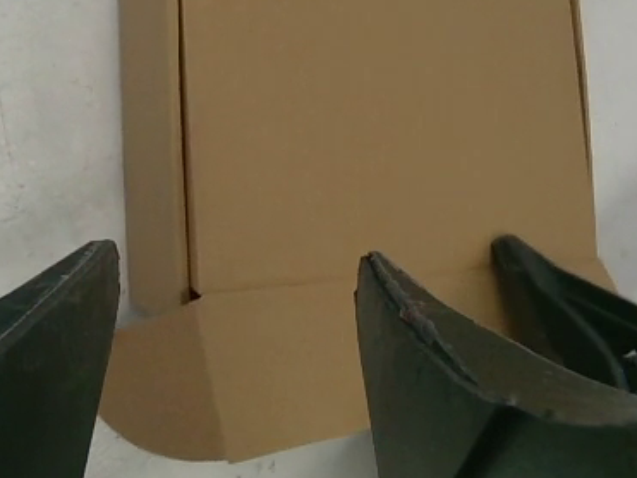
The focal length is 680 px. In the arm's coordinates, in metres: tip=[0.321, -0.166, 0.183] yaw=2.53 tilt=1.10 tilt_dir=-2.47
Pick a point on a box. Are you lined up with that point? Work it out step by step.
Box: at (354, 73)
Going straight down, the gripper lands at: (57, 268)
Gap right in the picture ≈ 0.111 m
Gap up in the picture ≈ 0.089 m
Picture right, in the arm's axes = (cos(yaw), sin(yaw)) = (cos(2.53), sin(2.53)) = (-0.819, 0.574)
Picture up, in the arm's axes = (-sin(yaw), cos(yaw)) = (-0.574, -0.819)
Move = gap right · picture right + gap up · picture up = 0.111 · (-0.819, 0.574) + 0.089 · (-0.574, -0.819) = (-0.142, -0.009) m
Target = tip + move = (0.321, -0.166) + (-0.142, -0.009) = (0.179, -0.175) m
Distance to move = √((-0.142)² + (-0.009)²) = 0.142 m
Lined up (within 0.02 m)? 0.142 ≥ 0.02, so no
